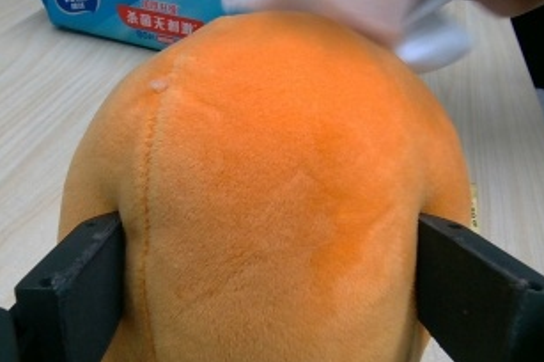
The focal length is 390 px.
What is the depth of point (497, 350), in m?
0.065
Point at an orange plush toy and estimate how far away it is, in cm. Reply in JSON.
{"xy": [264, 217], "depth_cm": 7.3}
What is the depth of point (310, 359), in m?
0.070
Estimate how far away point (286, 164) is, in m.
0.074
